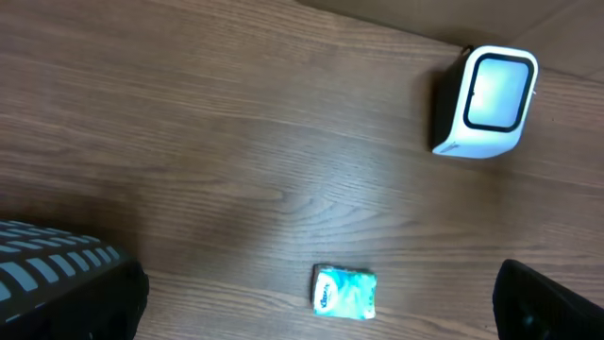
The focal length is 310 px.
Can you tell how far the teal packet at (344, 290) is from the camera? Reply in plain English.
Along the camera's viewing axis, the teal packet at (344, 290) is 36.3 cm out.

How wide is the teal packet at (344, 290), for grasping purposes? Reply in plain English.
To fit around the teal packet at (344, 290), the fingers should spread 7.7 cm.

